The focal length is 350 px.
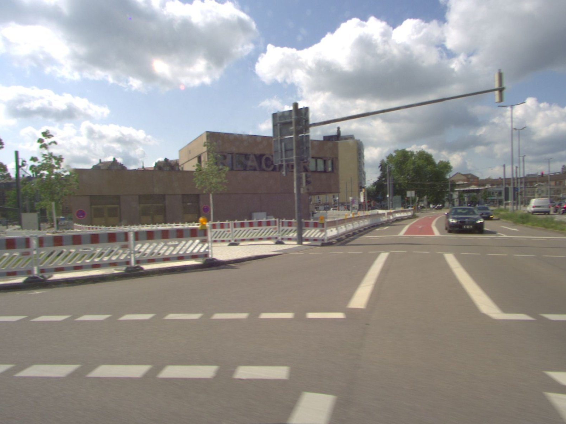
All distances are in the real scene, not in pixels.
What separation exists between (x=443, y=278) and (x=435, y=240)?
8.54 m

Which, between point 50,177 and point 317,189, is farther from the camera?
point 317,189

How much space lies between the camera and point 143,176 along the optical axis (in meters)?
24.6

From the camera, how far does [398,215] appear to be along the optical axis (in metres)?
40.7

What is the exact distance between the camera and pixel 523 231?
67.5ft

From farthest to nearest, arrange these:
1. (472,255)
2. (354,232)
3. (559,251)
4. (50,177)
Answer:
(354,232) > (50,177) > (559,251) > (472,255)

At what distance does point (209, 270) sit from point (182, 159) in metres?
26.9

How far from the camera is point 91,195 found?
23.3 meters

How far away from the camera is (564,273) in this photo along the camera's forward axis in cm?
749

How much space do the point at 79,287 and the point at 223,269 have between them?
11.1 feet

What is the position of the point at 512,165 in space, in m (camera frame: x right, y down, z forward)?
(25.66, -5.03, 39.15)

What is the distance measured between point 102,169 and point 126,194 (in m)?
2.16

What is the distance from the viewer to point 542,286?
6.30m

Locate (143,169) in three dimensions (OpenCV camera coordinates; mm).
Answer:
(-9897, -2925, 24620)

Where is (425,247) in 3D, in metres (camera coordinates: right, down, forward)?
(5.10, 1.23, 12.44)

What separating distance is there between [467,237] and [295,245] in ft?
27.0

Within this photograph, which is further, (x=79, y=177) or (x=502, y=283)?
(x=79, y=177)

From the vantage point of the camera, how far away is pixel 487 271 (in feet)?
25.8

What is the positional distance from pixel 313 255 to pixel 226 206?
56.7ft

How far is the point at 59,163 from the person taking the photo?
16248mm

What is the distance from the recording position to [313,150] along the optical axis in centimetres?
3187

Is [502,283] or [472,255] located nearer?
[502,283]

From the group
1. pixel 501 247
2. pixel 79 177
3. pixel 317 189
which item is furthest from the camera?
pixel 317 189
